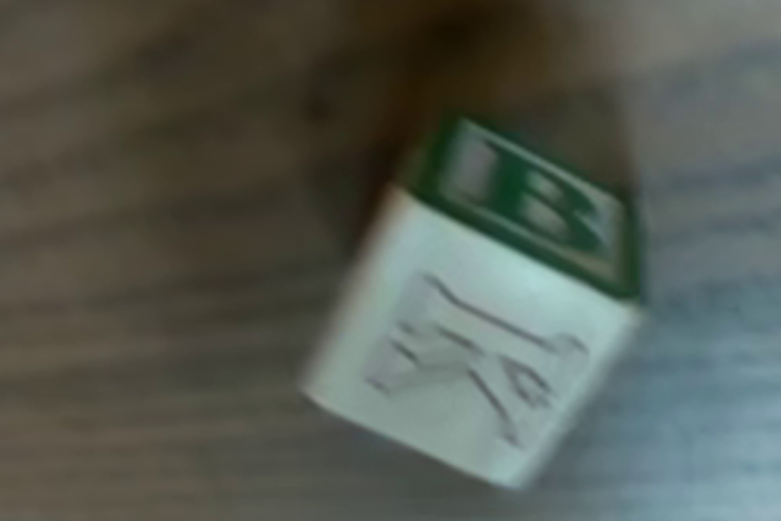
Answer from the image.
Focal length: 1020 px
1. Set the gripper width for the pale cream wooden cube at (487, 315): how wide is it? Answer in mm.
My estimate is 30 millimetres.
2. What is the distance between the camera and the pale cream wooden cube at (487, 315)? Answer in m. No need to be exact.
About 0.11 metres from the camera.
